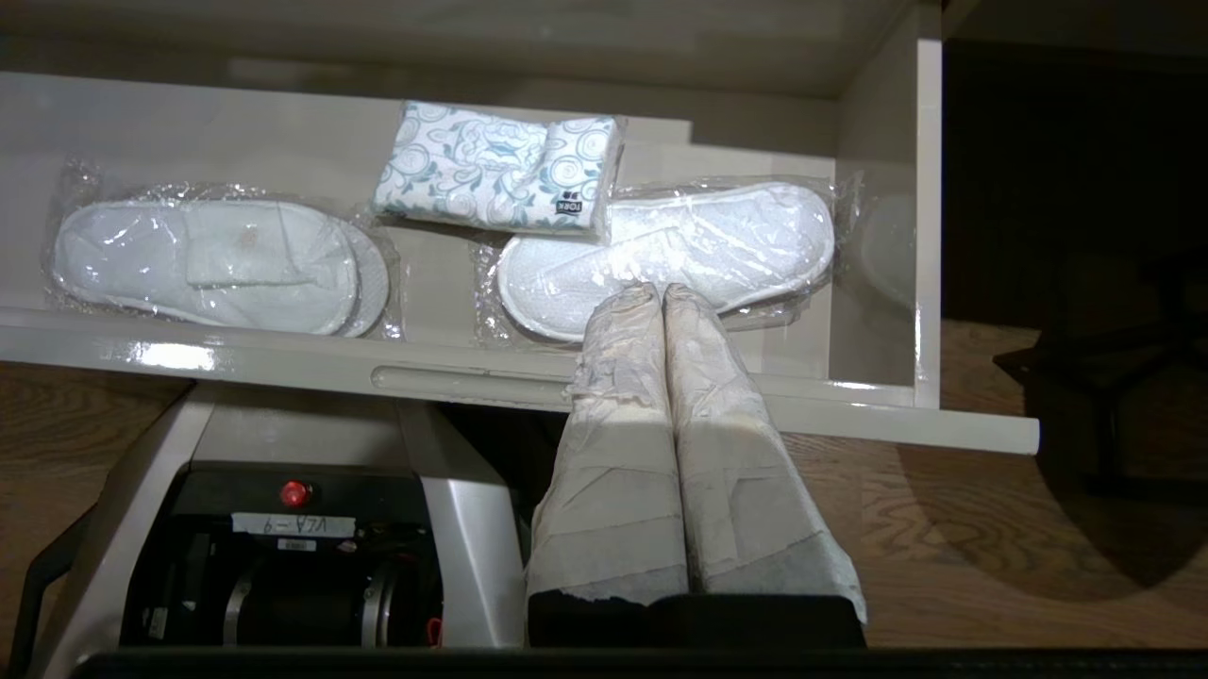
the white patterned pack longest visible dimension: 189 mm
width of the white patterned pack: 96 mm
